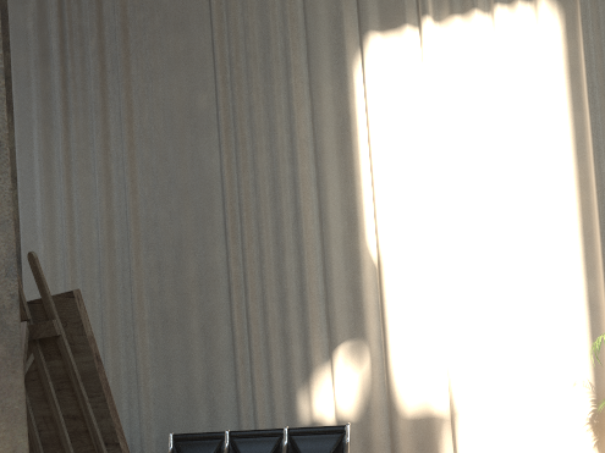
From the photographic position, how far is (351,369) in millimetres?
10111

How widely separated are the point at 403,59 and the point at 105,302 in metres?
3.91

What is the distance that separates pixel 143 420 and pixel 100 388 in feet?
26.3

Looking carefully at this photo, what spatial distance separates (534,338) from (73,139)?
17.5 ft

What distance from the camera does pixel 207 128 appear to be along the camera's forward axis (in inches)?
433

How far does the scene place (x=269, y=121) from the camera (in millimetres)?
10736

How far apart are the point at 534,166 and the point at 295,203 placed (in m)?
2.29

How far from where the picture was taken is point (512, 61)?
387 inches

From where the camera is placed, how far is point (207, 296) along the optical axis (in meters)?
10.8

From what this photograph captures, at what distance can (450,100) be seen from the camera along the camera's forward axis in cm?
1005

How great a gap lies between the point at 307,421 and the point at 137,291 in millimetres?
2303

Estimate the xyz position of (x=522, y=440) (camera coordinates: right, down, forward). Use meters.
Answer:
(1.94, 1.89, 9.46)

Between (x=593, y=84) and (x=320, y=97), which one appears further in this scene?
(x=320, y=97)

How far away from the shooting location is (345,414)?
10047 millimetres

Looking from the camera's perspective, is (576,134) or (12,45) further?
(12,45)

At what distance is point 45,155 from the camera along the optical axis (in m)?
11.8

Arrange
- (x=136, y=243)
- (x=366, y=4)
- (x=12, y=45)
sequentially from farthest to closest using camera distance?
(x=12, y=45), (x=136, y=243), (x=366, y=4)

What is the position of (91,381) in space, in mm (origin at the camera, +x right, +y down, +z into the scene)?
(-626, 458, 3122)

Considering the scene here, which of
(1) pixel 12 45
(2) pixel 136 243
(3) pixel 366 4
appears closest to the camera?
(3) pixel 366 4

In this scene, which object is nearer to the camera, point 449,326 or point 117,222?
point 449,326

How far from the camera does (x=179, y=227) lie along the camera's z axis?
11.0m

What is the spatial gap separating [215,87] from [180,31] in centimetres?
72

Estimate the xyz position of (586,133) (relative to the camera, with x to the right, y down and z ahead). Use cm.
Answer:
(242, -77, 951)
